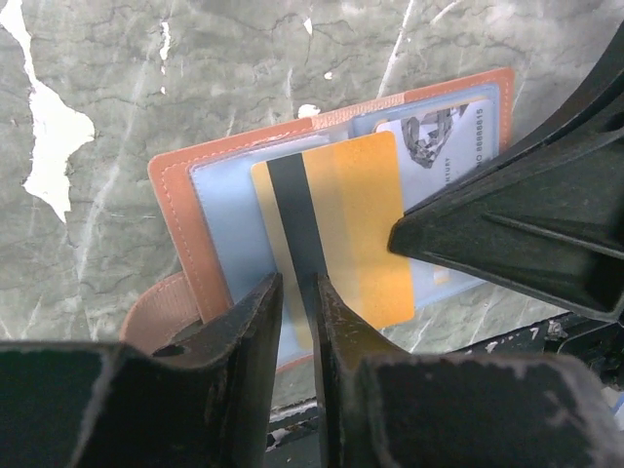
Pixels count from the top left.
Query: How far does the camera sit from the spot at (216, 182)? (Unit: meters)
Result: 0.129 meters
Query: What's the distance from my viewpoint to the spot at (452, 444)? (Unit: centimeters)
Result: 2.9 centimeters
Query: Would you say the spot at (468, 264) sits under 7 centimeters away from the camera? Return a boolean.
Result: false
